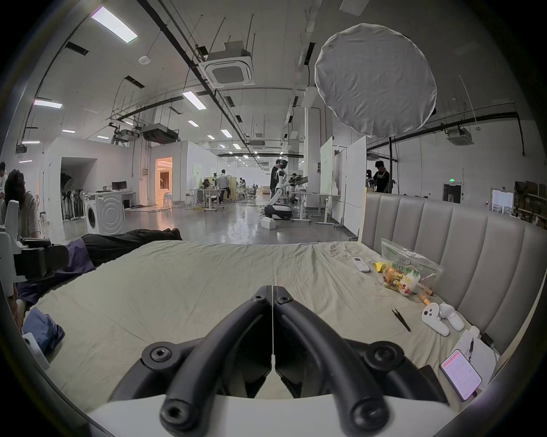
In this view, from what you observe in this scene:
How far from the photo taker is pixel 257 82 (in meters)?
4.64

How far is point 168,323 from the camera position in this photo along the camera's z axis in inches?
12.61

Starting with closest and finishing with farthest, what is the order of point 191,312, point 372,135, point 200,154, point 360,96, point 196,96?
point 191,312 → point 360,96 → point 372,135 → point 196,96 → point 200,154

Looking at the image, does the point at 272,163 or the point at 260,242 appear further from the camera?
the point at 272,163

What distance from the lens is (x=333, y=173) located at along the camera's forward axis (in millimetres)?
3694

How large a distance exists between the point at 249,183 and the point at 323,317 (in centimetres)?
698.2

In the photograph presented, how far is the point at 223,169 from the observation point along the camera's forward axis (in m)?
6.87

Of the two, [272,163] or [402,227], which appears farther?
[272,163]

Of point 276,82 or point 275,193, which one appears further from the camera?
point 276,82

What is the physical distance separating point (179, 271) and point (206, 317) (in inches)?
12.71

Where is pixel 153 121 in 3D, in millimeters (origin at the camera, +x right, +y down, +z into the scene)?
(-5254, -4234, 4894)

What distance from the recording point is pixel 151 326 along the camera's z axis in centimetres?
28.9

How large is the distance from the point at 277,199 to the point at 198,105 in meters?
3.78

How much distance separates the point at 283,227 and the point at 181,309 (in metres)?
3.06

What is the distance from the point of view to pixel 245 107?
616.4 centimetres

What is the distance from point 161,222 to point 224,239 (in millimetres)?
2370

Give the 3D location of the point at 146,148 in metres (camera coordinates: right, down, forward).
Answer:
(-5.929, -3.291, 5.556)

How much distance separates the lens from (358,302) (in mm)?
445

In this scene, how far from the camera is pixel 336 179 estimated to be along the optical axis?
378.1cm

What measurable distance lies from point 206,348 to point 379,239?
987 millimetres

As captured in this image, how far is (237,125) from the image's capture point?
690.2 cm

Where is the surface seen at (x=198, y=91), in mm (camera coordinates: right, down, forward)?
(-2231, -3787, 3482)

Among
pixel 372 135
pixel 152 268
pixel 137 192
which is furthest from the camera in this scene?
pixel 137 192
